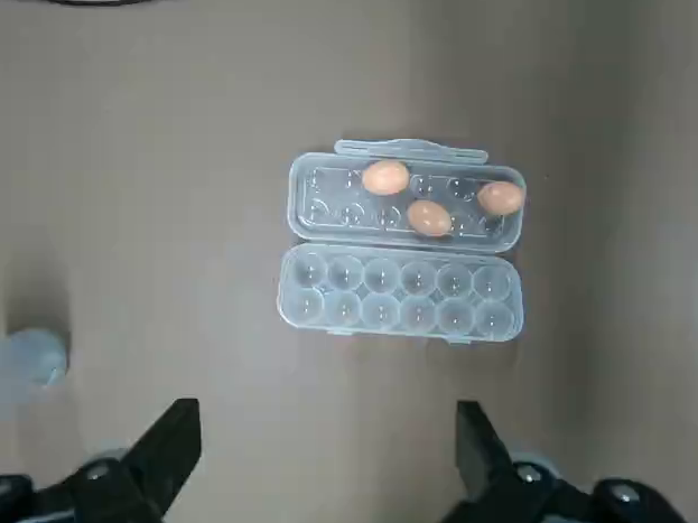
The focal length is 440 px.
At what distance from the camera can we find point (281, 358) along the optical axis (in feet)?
1.991

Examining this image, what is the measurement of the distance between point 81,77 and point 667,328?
847 mm

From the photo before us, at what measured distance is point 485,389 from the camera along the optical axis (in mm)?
601

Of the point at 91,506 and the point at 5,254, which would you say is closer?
the point at 91,506

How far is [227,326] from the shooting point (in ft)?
1.980

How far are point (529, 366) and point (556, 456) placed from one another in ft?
0.459

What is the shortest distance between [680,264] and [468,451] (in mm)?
611

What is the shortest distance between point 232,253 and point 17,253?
0.981 feet

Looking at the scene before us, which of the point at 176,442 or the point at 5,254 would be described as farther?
the point at 5,254

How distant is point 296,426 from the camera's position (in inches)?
24.31

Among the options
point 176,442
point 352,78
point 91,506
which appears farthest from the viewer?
point 352,78

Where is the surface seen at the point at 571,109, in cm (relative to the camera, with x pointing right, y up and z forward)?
(28.6, 19.6, 55.3)

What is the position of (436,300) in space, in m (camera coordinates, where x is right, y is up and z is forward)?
(0.112, -0.050, 0.557)

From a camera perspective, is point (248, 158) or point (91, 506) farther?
point (248, 158)

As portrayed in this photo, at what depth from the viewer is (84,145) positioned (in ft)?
1.886

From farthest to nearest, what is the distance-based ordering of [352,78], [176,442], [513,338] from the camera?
[513,338] → [352,78] → [176,442]

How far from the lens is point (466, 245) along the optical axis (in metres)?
0.573

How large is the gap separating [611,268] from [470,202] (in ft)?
0.693

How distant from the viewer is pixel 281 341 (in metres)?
0.604

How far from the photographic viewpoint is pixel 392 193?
0.557 meters

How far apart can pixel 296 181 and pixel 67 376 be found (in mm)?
433

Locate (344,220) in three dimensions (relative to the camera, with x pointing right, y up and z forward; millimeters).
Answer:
(-6, 55, 582)

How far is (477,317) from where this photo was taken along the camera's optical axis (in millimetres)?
543
